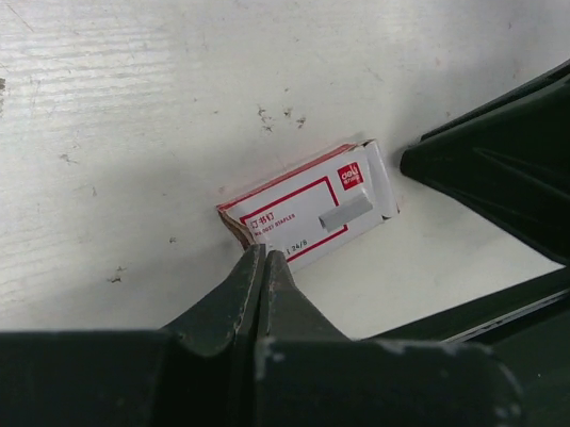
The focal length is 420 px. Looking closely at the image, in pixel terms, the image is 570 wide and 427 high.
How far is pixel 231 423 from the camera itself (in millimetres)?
62

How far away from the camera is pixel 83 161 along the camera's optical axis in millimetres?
155

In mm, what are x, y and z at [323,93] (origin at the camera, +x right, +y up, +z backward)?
(17, 54, -186)

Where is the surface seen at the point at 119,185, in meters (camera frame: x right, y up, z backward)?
(-0.064, 0.011, -0.162)

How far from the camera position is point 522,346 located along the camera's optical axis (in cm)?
26.7

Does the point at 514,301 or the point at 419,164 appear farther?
the point at 514,301

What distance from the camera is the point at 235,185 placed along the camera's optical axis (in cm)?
17.9

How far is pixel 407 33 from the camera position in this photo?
197 millimetres

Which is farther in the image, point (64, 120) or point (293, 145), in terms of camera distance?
point (293, 145)

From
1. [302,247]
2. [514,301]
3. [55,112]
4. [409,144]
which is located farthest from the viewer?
[514,301]

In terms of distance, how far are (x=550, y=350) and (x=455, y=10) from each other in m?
0.223

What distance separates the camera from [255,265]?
4.76 inches

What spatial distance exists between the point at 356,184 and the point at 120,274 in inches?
4.18

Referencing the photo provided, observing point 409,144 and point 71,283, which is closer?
point 71,283

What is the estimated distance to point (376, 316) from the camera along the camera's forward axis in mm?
218

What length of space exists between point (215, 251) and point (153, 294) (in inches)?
1.21

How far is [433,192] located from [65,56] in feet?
0.579

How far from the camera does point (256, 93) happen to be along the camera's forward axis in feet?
0.575

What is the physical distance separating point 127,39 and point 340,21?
0.091 m

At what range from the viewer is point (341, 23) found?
0.605 feet

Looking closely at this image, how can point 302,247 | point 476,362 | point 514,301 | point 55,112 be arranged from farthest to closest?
point 514,301 → point 302,247 → point 55,112 → point 476,362

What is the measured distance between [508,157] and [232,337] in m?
0.135

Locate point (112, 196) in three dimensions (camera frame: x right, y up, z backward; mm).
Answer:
(-67, 7, -161)
